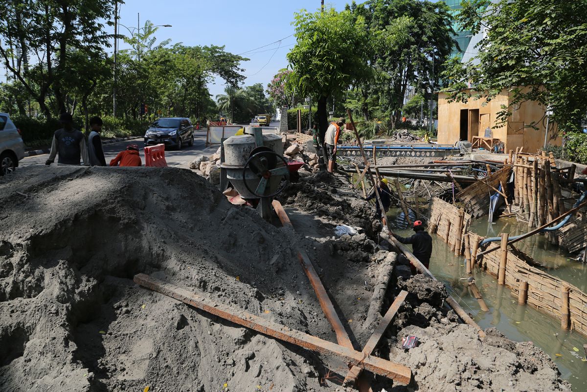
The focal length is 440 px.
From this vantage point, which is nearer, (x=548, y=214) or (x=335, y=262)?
(x=335, y=262)

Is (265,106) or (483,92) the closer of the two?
(483,92)

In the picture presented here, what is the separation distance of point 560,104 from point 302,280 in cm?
862

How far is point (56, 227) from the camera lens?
13.3 feet

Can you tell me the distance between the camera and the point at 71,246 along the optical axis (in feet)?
13.4

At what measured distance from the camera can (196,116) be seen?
48562 mm

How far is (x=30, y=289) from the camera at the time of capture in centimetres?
374

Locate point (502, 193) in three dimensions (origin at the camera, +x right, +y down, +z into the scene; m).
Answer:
(6.46, -0.08, 13.66)

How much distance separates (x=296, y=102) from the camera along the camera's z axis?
4691 centimetres

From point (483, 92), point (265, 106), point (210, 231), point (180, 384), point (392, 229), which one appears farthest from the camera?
point (265, 106)

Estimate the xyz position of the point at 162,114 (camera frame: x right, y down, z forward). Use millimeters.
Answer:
(-12204, -7568, 41031)

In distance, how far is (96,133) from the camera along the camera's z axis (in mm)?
6707

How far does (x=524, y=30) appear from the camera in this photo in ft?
31.7

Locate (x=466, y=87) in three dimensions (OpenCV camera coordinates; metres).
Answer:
(4.36, -2.72, 11.13)

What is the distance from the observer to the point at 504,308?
28.0 ft

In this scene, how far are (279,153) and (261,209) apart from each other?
1364 millimetres

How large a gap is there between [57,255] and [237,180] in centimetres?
361

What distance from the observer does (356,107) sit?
116ft

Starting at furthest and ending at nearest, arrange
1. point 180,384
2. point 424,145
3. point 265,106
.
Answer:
point 265,106 → point 424,145 → point 180,384

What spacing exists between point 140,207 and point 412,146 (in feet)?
58.0

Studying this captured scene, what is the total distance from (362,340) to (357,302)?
0.81m

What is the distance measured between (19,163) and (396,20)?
25419mm

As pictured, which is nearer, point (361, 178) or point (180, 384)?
point (180, 384)
